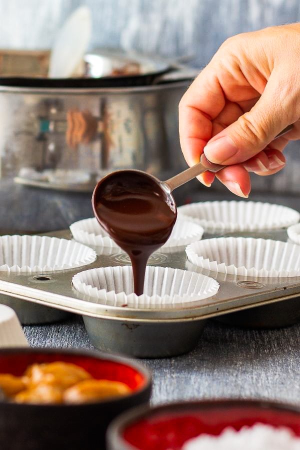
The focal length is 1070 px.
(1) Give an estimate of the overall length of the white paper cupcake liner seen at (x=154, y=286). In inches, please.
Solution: 2.8 inches
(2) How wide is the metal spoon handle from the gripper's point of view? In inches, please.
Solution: 0.3 inches
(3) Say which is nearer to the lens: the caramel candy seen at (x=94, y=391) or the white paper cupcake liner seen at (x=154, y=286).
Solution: the caramel candy
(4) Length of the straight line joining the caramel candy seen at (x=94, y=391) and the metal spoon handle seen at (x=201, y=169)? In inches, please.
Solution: 7.7 inches
